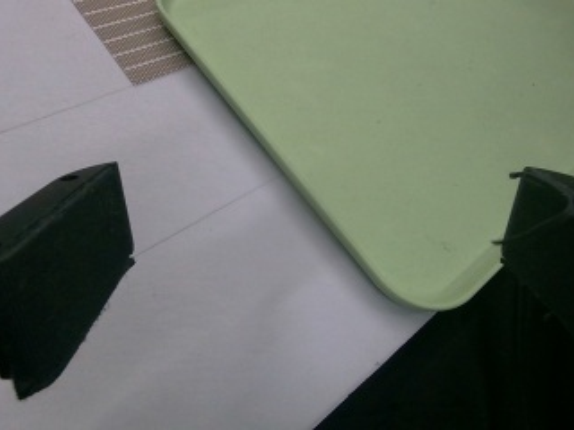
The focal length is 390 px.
Of the point at 90,38 and the point at 226,318, the more remote from the camera is the point at 90,38.
The depth of the point at 531,45 is 31.7 centimeters.
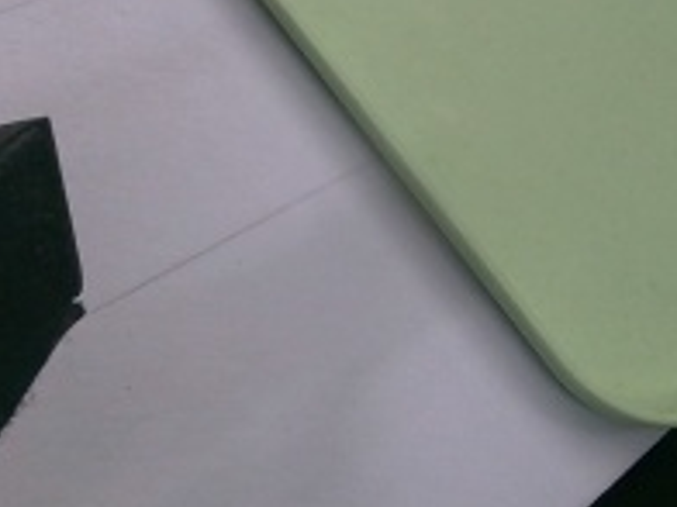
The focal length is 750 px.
Of the point at 654,450 and the point at 29,322, the more remote from the camera is the point at 654,450.
The depth of the point at 298,201 is 20.6 centimeters.
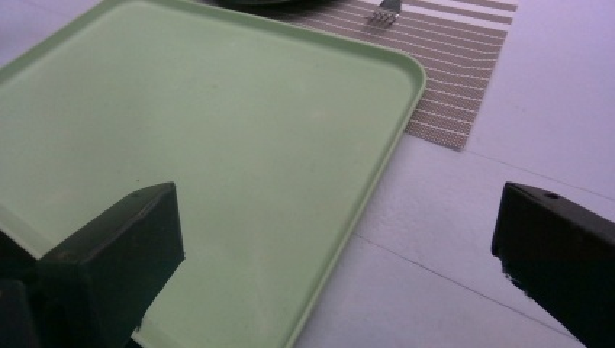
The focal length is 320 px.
Of the point at 200,22 and the point at 235,99, the more remote from the camera is the point at 200,22.
The depth of the point at 467,71 is 26.1 centimeters.
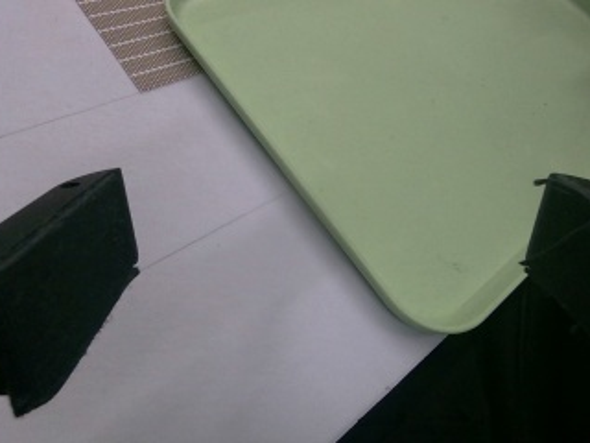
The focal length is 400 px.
Of the point at 375,107 and the point at 15,115, the more remote from the camera is the point at 375,107.
The depth of the point at 76,418 is 14.9 centimeters.
